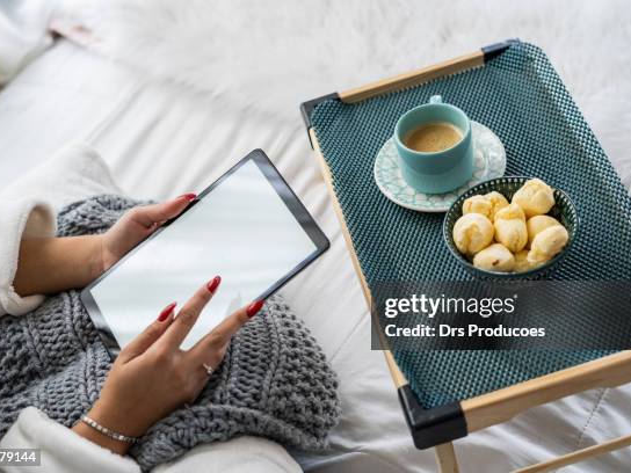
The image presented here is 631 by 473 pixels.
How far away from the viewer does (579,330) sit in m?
0.70

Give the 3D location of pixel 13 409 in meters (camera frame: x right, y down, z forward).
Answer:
(-0.32, 0.18, 0.80)

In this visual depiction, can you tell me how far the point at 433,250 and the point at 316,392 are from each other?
0.20 meters

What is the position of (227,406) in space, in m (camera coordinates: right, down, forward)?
(-0.09, 0.17, 0.77)

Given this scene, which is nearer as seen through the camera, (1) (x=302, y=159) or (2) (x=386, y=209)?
(2) (x=386, y=209)

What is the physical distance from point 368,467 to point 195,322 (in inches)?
10.1

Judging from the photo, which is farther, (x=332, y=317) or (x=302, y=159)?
(x=302, y=159)

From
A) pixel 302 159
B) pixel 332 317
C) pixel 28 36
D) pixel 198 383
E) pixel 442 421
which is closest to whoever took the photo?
pixel 442 421

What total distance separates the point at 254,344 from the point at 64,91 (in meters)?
0.75

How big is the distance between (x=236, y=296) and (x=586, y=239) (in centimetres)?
37

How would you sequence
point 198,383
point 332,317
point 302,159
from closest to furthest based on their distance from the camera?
point 198,383 < point 332,317 < point 302,159

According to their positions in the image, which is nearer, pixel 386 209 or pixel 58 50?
pixel 386 209

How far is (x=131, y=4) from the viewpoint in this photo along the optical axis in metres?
1.35

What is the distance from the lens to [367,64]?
1206 mm

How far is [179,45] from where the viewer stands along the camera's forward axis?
51.8 inches

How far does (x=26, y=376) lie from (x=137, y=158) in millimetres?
481

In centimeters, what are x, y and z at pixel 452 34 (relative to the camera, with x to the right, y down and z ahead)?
(22, -32, 122)

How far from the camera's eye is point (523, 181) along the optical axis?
768 mm

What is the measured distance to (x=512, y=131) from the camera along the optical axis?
0.87 m

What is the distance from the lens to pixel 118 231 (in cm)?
90

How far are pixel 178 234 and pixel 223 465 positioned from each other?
0.28 m

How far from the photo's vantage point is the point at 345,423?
88 centimetres

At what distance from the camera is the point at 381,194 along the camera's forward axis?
34.0 inches
